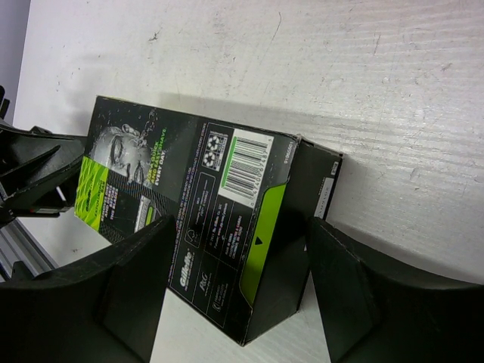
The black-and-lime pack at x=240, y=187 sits 23 mm from the gripper's fingertips.
